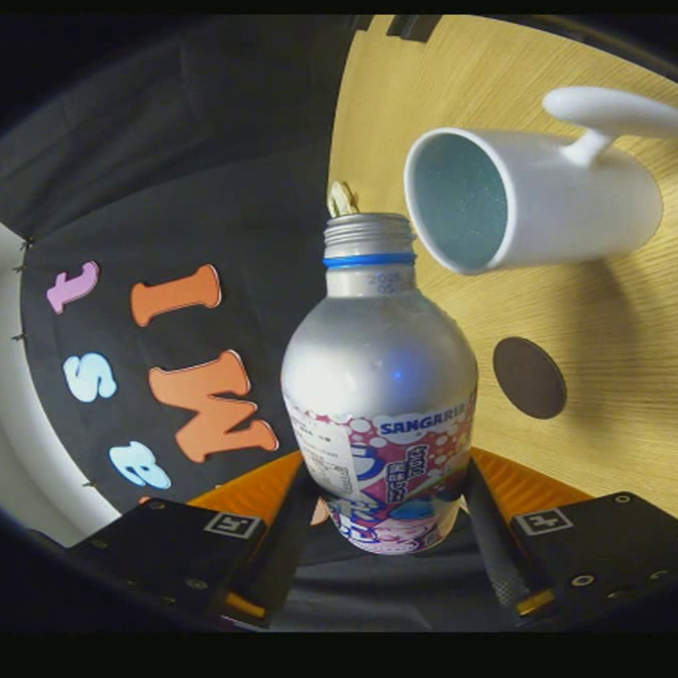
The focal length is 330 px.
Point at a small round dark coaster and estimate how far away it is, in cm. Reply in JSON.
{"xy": [538, 401], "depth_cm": 20.4}
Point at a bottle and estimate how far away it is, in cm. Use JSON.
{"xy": [381, 365], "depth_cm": 8.6}
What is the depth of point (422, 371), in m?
0.088
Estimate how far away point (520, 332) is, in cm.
20.5
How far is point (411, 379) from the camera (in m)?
0.086
